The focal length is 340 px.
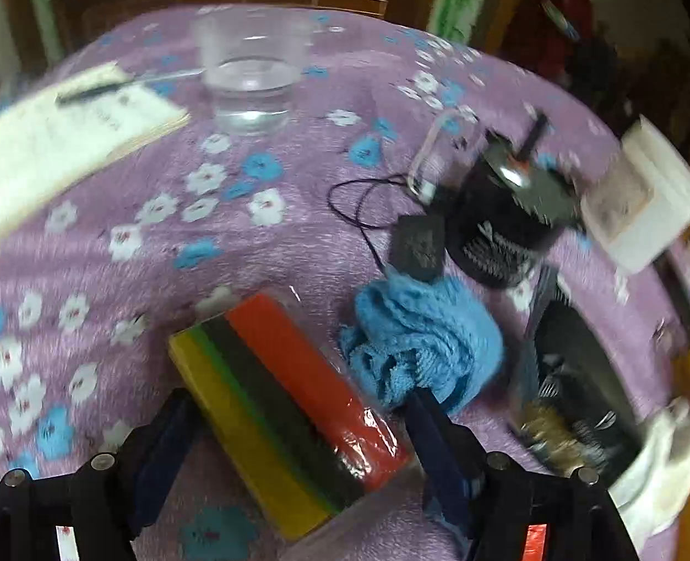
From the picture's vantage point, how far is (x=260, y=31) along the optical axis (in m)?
0.14

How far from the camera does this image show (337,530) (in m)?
0.09

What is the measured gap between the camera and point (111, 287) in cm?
11.9

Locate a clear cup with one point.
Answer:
[252, 74]

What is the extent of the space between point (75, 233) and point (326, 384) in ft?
0.47

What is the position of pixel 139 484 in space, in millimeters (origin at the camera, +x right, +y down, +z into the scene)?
(-47, 47, 58)

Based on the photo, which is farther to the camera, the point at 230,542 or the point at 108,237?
the point at 108,237

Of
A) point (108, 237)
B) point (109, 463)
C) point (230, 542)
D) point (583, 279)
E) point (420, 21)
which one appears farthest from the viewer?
point (420, 21)

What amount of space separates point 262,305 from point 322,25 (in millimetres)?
382

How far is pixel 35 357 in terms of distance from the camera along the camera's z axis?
9.4 cm

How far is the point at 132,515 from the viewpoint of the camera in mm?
51

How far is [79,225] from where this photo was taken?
0.13 m

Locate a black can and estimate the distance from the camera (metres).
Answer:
[505,217], 0.130 metres

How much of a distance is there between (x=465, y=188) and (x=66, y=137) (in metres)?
0.25

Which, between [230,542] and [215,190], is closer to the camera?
[230,542]

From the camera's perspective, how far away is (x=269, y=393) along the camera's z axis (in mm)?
95

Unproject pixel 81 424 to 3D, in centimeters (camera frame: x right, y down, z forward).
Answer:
(-9.2, 5.0, 8.5)

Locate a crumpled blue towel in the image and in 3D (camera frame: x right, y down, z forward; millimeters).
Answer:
[423,344], at (23, 18, 97)

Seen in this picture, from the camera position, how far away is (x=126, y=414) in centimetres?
9.4

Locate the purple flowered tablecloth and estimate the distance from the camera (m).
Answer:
[109, 283], 0.119 m

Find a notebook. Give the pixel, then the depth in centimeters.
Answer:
(59,145), 15.5 centimeters

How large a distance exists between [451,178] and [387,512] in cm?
16.8
